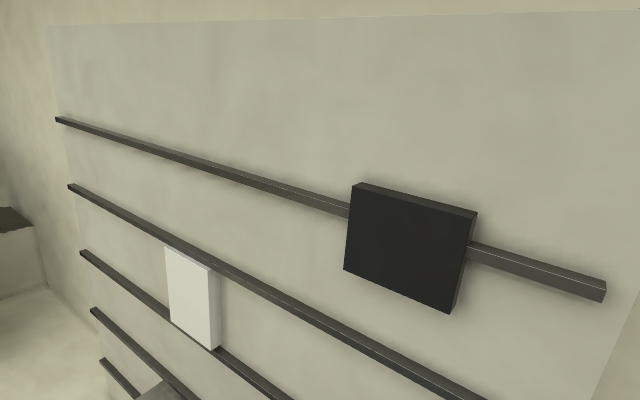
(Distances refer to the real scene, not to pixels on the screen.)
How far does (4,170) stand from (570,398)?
17.111 feet

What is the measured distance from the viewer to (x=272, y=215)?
3.858 feet

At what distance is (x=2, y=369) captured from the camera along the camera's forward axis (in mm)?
2872

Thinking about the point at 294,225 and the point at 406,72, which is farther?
the point at 294,225

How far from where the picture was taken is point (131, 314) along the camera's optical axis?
2.100 meters

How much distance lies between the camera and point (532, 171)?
2.303 feet

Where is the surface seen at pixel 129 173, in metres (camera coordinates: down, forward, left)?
(-0.128, 1.695, 0.922)

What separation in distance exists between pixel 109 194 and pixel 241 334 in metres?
1.086

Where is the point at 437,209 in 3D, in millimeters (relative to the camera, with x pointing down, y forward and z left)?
(21, 784, -263)

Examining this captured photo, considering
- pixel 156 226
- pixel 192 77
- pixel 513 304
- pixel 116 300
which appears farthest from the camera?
pixel 116 300

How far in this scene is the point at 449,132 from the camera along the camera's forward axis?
2.552 feet

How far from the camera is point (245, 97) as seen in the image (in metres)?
1.120

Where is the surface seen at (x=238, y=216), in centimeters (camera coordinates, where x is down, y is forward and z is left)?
(6.0, 128.3, 29.9)

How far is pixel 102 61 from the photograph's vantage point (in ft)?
5.228

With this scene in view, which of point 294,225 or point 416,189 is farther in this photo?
point 294,225

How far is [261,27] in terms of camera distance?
101.5cm

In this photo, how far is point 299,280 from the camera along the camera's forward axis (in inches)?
46.21

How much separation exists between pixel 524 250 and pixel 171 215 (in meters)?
1.366

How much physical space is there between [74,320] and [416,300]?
12.579 ft

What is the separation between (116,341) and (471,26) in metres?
2.699

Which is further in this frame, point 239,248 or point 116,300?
point 116,300

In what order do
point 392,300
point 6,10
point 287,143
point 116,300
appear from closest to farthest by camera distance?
point 392,300, point 287,143, point 116,300, point 6,10

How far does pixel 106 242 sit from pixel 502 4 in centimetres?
221.2
